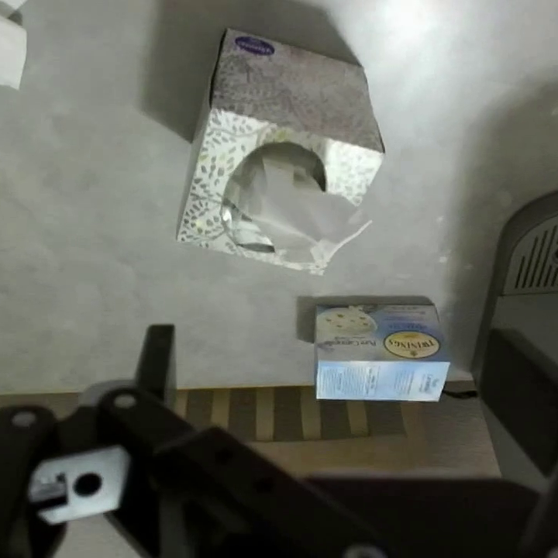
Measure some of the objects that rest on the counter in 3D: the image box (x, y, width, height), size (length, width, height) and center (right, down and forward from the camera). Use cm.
crumpled white tissue: [226, 154, 145, 111]; [10.3, 4.6, 20.9]; [-0.2, -8.0, 39.0] cm

